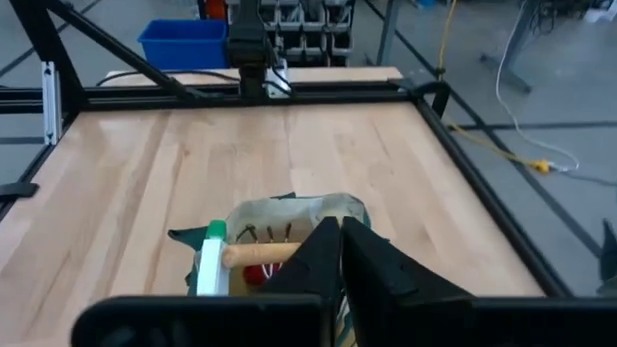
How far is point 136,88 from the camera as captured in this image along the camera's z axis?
0.706 metres

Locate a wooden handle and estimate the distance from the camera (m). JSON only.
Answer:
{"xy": [262, 254], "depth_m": 0.260}

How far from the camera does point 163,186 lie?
0.523 meters

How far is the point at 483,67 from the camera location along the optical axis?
299.1cm

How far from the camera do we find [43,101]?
1.953ft

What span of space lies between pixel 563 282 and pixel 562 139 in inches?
90.82

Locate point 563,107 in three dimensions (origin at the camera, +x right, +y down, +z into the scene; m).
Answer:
(1.992, -0.516, 2.521)

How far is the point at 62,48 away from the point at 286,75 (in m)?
0.437

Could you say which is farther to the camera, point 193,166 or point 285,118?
point 285,118

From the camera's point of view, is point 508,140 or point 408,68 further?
point 408,68

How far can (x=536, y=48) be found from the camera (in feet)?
11.114

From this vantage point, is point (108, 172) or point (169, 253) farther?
point (108, 172)

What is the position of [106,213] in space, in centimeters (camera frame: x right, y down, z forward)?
(-30.2, 6.0, 47.6)

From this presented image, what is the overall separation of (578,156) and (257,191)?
2.372 m

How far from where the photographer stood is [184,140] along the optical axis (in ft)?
2.016

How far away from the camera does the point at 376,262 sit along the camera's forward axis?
72 millimetres

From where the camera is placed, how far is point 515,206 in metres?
1.735

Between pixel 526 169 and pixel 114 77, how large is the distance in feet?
7.027
